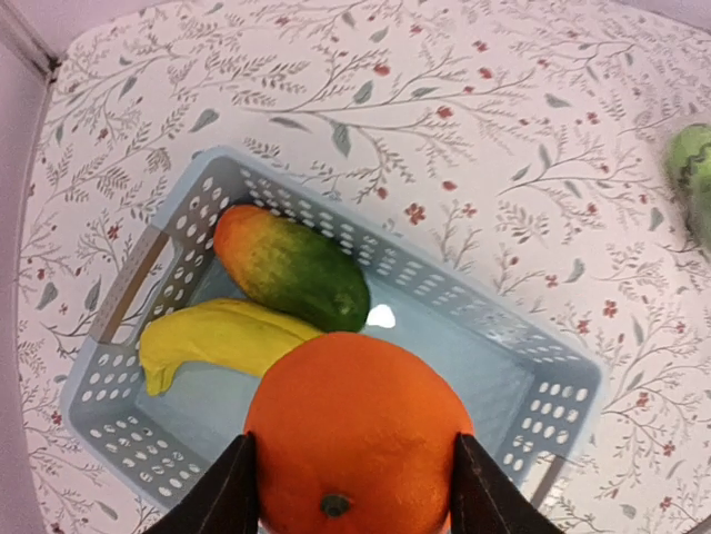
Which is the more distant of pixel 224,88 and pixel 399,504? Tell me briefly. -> Probably pixel 224,88.
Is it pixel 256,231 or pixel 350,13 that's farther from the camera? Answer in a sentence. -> Pixel 350,13 is the farther one.
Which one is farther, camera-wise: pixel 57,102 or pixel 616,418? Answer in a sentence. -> Pixel 57,102 sits farther back.
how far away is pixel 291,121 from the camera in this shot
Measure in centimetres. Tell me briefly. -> Depth: 31.6 cm.
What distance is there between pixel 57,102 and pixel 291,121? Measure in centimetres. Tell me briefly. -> Best guess: 30.2 cm.
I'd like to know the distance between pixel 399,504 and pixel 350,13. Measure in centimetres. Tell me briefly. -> Roughly 42.3 cm.
